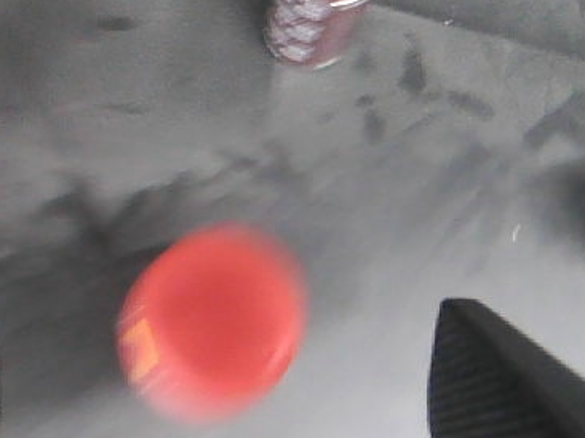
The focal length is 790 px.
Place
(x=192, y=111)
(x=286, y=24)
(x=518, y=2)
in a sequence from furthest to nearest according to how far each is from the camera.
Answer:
(x=518, y=2) > (x=192, y=111) > (x=286, y=24)

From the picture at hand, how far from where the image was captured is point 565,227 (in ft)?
0.90

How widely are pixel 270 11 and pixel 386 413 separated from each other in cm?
13.2

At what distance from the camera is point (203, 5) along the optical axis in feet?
0.89

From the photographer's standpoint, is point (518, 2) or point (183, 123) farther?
point (518, 2)

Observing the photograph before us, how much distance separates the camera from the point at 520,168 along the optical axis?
0.28 metres

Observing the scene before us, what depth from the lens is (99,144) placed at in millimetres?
257

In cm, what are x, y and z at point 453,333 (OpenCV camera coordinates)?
(2.2, 1.6, 11.5)

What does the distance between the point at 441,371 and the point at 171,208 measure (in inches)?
5.95

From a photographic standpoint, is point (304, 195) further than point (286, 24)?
Yes

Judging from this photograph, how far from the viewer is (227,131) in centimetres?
26.4

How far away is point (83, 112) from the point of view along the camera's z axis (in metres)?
0.26

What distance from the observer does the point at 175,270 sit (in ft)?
0.59

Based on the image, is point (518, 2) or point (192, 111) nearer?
point (192, 111)

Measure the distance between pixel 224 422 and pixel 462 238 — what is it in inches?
3.83

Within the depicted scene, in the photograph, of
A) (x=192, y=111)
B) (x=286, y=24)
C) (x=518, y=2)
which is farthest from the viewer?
(x=518, y=2)

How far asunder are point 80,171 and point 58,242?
2.4 centimetres

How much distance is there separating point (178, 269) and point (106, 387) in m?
0.08

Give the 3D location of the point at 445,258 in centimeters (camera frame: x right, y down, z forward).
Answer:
(5.0, 1.2, 26.6)

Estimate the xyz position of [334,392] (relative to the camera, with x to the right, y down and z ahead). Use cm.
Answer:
(1.3, 5.4, 25.4)

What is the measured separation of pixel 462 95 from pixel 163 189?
0.11m

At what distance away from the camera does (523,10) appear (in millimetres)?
286

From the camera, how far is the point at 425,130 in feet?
0.90
